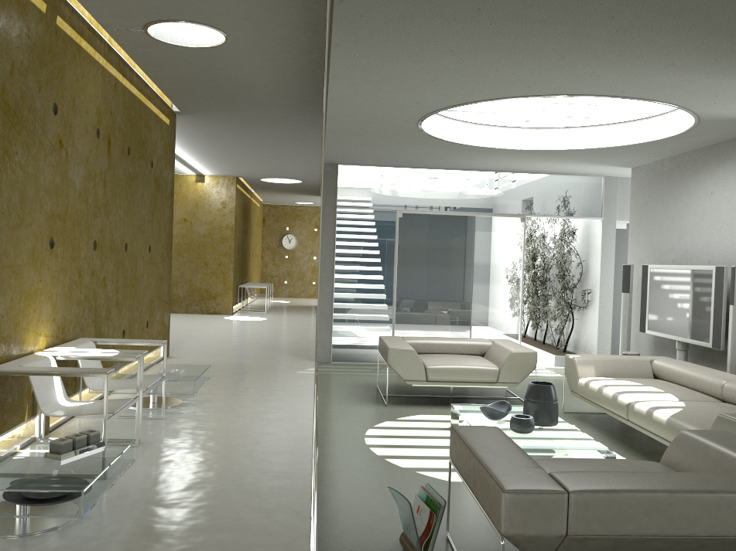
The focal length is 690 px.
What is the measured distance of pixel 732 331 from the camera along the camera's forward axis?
594 cm

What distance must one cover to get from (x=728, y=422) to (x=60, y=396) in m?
4.22

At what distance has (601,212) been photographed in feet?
31.4

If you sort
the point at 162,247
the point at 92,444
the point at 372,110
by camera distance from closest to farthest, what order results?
1. the point at 92,444
2. the point at 372,110
3. the point at 162,247

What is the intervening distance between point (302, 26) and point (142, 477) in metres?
3.67

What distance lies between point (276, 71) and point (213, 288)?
9.94 metres

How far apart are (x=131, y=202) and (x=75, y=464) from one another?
13.9 ft

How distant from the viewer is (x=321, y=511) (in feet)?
12.5

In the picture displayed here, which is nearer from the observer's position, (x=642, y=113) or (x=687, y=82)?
(x=687, y=82)

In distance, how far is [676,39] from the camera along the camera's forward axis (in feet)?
12.6

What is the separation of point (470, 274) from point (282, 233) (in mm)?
15541

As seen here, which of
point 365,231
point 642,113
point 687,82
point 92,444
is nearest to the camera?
point 92,444

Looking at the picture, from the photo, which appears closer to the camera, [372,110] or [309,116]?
[372,110]

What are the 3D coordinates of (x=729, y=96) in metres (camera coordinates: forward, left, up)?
(5.03, -2.65, 1.32)

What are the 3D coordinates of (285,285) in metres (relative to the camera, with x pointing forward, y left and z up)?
(24.27, 2.93, -0.36)

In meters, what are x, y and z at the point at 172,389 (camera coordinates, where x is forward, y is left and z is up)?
(6.15, 1.76, -1.03)

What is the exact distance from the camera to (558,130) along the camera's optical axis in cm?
750

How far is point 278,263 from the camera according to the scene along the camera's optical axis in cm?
2425

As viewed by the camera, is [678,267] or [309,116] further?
[309,116]

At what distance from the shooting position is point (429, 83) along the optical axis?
4.98 m

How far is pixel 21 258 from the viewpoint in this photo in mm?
4611

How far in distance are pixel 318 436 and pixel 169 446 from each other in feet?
3.73

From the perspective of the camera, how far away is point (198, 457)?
4.75 meters
